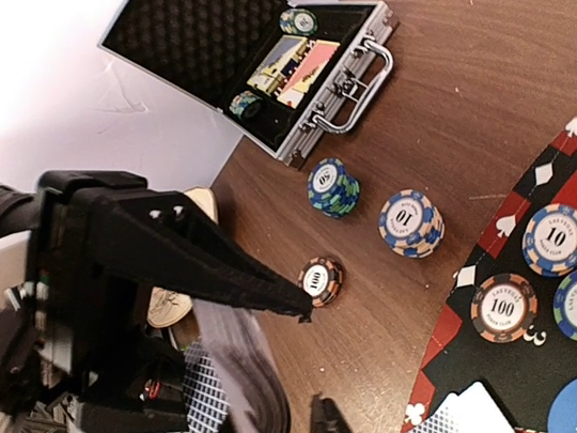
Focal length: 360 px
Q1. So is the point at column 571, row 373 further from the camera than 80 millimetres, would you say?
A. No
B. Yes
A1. B.

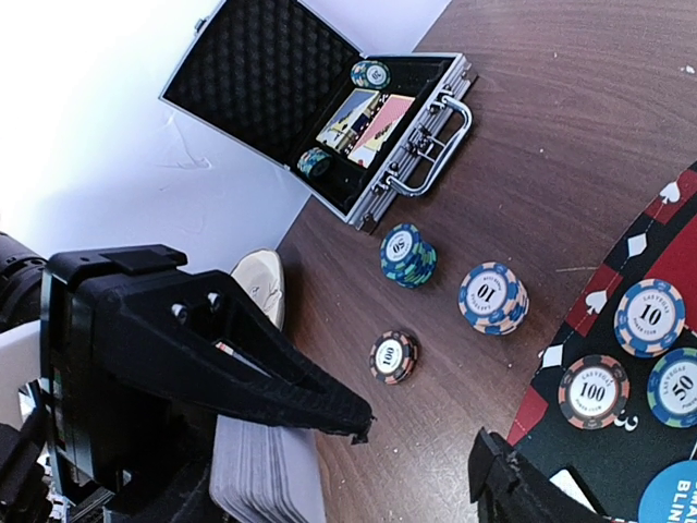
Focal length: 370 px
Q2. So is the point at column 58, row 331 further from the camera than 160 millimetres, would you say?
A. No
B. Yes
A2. A.

